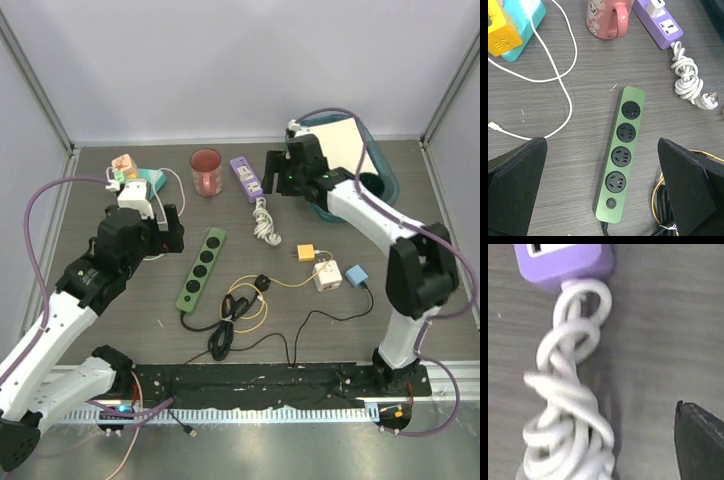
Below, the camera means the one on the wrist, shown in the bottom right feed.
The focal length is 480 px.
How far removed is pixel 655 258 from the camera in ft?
0.935

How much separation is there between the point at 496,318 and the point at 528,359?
1.36 inches

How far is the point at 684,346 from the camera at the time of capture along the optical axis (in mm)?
284

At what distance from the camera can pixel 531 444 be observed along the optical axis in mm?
257

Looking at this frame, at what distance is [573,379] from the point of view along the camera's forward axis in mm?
255

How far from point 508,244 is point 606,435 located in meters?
0.139

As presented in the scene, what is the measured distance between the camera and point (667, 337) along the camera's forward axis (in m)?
0.285

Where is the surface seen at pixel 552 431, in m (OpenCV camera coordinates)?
(-0.029, 0.037, 0.254)

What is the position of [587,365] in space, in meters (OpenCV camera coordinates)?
(-0.012, 0.002, 0.295)

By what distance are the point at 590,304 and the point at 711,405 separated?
94mm

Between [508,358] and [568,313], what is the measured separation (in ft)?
0.204

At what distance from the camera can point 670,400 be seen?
0.939ft

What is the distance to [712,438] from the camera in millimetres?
111

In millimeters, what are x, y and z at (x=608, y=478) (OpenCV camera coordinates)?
(1, 68, 280)

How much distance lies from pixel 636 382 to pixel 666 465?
0.173ft

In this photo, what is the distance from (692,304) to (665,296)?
16 mm

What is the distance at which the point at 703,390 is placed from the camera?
0.926 ft

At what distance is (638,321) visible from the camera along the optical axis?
0.946 feet
